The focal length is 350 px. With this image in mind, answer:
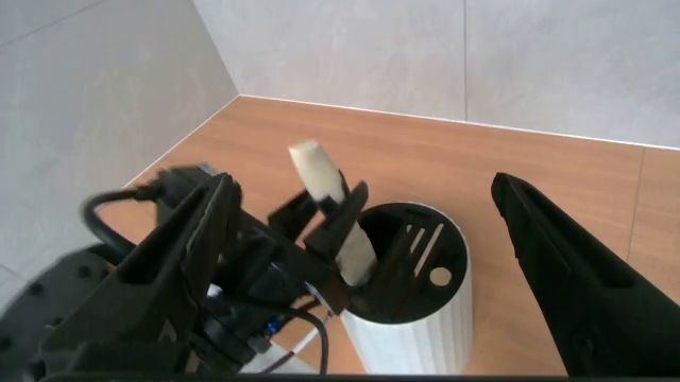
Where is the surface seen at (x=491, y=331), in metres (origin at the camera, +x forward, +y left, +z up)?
(0.444, -0.196, -0.185)

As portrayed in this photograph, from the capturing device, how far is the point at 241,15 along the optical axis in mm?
917

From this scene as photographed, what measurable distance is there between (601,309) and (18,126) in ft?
3.139

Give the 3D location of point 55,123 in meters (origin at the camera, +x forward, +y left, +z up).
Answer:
(0.799, 0.661, 0.152)

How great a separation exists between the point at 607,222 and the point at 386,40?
20.63 inches

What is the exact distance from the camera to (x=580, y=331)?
0.079 metres

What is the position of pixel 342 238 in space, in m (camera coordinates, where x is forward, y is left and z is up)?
(0.268, -0.002, -0.038)

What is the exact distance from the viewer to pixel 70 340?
0.061 m

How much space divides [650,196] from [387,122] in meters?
0.513

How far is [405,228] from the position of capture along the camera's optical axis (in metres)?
0.361

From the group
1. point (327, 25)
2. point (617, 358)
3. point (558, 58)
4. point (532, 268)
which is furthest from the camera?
point (327, 25)

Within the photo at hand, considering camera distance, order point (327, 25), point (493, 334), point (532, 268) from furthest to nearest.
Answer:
point (327, 25), point (493, 334), point (532, 268)

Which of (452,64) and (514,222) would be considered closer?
(514,222)

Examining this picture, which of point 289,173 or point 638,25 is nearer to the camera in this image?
point 638,25

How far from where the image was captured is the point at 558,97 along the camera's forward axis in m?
0.625

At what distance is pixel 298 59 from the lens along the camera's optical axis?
92.2 cm

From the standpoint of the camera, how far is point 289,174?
81.2 centimetres

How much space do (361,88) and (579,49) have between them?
461mm

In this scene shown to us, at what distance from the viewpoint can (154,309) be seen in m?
0.069

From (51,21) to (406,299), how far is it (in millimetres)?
939

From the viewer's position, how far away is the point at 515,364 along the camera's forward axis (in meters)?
0.409

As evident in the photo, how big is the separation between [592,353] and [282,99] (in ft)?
3.525
